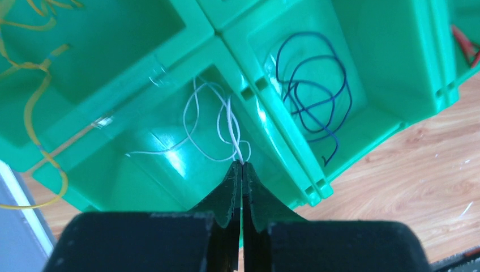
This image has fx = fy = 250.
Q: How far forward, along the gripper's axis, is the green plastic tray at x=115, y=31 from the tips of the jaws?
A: 8.8 centimetres
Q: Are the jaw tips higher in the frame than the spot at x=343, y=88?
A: No
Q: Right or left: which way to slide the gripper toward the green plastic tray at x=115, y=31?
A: Left
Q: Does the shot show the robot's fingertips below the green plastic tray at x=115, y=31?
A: Yes
